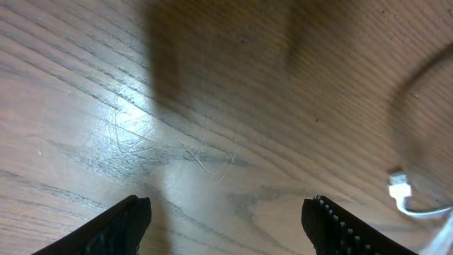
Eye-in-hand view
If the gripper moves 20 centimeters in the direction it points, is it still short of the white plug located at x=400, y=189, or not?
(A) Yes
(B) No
(B)
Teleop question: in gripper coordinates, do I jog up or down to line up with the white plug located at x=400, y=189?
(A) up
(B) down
(B)
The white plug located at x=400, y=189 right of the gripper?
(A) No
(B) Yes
(B)
